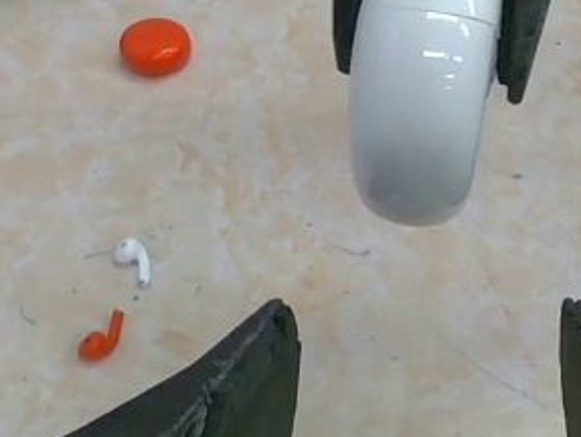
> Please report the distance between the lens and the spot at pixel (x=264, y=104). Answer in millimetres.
561
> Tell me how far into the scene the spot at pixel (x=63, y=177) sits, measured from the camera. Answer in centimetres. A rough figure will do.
53
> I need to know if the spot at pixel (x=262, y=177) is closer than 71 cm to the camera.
Yes
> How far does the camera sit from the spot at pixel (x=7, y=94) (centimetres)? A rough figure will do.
58
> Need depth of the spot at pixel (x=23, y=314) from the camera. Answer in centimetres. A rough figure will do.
46
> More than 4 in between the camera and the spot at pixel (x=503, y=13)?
Yes
